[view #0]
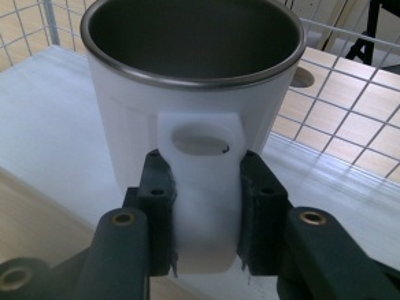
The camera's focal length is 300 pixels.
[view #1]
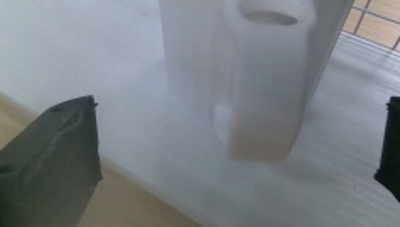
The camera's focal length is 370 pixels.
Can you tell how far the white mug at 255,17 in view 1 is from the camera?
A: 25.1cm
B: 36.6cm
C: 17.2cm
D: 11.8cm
D: 11.8cm

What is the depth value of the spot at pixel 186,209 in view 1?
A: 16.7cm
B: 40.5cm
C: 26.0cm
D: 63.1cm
A: 16.7cm

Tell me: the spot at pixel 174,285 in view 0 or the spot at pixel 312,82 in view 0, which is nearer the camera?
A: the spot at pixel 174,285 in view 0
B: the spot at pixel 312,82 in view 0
A: the spot at pixel 174,285 in view 0

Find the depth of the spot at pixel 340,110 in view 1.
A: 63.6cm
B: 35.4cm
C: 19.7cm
C: 19.7cm

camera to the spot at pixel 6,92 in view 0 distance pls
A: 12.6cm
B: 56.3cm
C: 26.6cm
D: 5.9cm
C: 26.6cm

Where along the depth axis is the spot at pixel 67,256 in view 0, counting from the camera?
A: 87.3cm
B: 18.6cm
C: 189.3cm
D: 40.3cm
B: 18.6cm

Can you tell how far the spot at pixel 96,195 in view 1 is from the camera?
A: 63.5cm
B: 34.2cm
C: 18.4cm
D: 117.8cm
C: 18.4cm

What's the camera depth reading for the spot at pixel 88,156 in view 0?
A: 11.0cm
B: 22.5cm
B: 22.5cm

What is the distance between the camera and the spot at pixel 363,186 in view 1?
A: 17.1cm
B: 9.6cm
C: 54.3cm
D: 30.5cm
A: 17.1cm

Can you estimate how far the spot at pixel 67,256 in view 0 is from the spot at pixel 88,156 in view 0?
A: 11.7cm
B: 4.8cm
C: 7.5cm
C: 7.5cm

